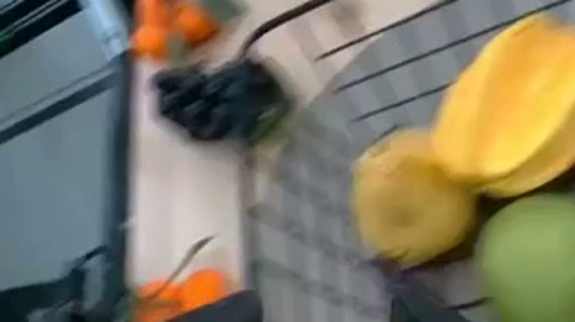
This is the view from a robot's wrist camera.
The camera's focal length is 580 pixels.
| camera depth of the spot at (495, 145) (centimeters) | 28.3 |
| the spot at (500, 124) camera depth (centimeters) | 28.4 |
| the spot at (102, 279) depth estimate (centimeters) | 45.3 |
| closest to lens, the spot at (348, 124) or the spot at (224, 47) | spot at (348, 124) |
| sensor-to-spot at (312, 22) distance (centimeters) | 49.2 |
